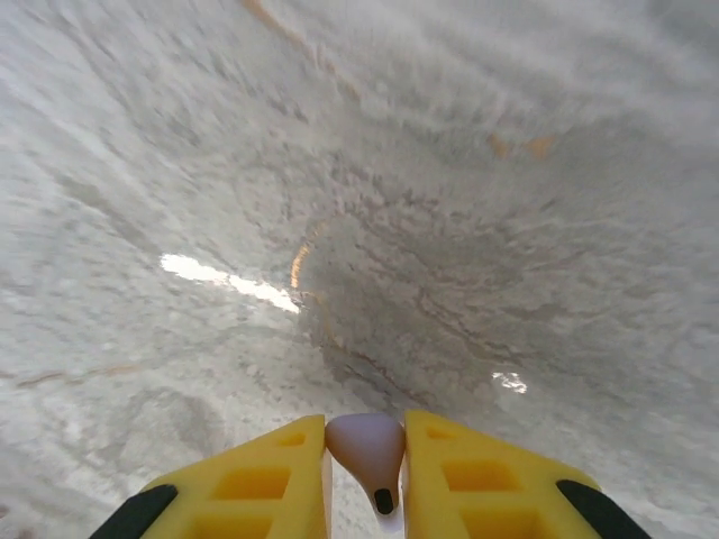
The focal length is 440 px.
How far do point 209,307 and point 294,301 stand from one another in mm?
21

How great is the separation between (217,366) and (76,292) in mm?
39

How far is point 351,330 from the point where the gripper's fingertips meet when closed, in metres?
0.023

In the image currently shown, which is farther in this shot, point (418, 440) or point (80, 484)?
point (80, 484)

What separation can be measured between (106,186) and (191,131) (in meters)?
0.025

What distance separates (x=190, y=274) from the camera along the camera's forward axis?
10.2cm

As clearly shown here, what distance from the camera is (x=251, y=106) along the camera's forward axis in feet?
0.294

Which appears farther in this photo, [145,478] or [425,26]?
[145,478]

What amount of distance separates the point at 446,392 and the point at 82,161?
99mm

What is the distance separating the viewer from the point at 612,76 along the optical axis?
80 millimetres

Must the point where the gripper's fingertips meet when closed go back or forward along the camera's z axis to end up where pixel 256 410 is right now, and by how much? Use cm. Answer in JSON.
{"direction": "forward", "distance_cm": 1.8}

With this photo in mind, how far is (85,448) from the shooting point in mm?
122

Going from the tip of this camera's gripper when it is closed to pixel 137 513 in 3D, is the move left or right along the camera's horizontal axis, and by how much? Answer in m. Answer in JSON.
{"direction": "left", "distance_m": 0.030}

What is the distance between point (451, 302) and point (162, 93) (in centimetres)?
7.6

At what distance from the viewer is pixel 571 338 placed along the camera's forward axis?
9.6 cm

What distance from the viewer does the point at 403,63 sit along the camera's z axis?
0.084m

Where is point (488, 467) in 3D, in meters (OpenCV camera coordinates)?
(0.021, 0.032, 0.071)

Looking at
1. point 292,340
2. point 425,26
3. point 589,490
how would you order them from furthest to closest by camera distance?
point 292,340
point 425,26
point 589,490

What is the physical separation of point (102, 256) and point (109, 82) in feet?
0.129

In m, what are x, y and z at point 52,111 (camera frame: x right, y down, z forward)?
(-0.068, -0.035, 0.095)

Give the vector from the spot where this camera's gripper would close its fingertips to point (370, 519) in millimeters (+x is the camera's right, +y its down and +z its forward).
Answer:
(1, 31, 23)

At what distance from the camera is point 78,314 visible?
109 millimetres

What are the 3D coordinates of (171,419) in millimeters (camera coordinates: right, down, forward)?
(-50, 40, 115)

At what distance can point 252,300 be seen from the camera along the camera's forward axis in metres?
0.102

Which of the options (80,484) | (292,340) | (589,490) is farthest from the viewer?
(80,484)

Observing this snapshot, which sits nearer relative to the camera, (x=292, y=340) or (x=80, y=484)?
(x=292, y=340)

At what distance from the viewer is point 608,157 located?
0.277 feet
